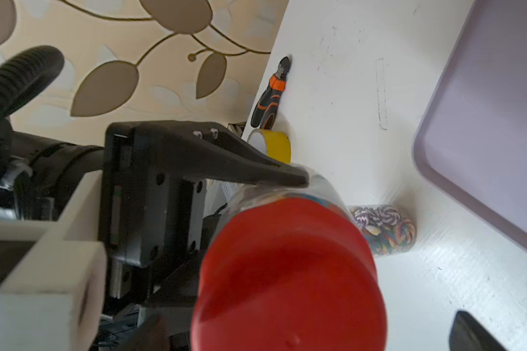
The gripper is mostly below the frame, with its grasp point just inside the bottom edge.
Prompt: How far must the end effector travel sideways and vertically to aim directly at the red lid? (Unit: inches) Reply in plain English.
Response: Move 0.2 inches to the left and 0.0 inches up to align with the red lid.

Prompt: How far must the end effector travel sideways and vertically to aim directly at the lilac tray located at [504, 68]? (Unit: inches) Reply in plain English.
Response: Move 7.2 inches to the right and 0.8 inches up to align with the lilac tray.

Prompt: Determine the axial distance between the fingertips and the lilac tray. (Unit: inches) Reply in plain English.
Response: 9.1 inches more.

